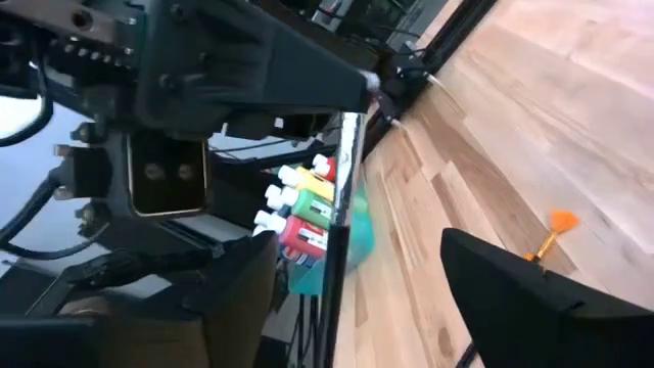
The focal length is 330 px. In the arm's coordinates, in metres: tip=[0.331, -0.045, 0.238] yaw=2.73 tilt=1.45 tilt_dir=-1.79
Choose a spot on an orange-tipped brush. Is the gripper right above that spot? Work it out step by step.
Orange-tipped brush: at (564, 221)
Spot straight below the gripper: below the picture
Gap right in the picture ≈ 0.012 m
Gap up in the picture ≈ 0.153 m
Picture right, in the arm's axes = (cos(yaw), sin(yaw)) = (cos(2.73), sin(2.73)) = (-0.916, 0.400)
Picture up, in the arm's axes = (-sin(yaw), cos(yaw)) = (-0.400, -0.916)
Move = gap right * picture right + gap up * picture up = 0.012 * (-0.916, 0.400) + 0.153 * (-0.400, -0.916) = (-0.072, -0.135) m
New position = tip + move = (0.331, -0.045) + (-0.072, -0.135) = (0.259, -0.180) m
Distance to move = sqrt((-0.072)^2 + (-0.135)^2) = 0.153 m
Lined up (within 0.02 m)? 0.153 >= 0.02, so no
